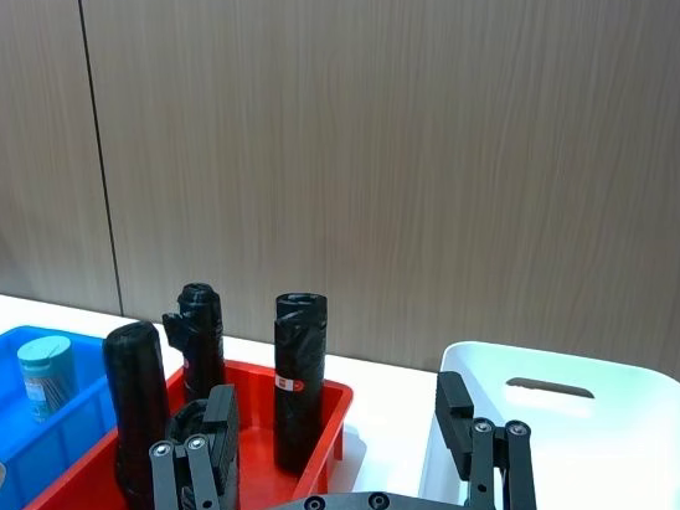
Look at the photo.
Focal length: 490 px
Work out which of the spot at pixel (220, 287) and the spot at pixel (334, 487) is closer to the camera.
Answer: spot at pixel (334, 487)
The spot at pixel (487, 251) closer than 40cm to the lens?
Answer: no
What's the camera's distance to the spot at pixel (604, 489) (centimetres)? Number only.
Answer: 44.5
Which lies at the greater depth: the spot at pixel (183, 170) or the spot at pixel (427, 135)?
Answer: spot at pixel (183, 170)
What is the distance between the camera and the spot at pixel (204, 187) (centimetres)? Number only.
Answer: 63.0
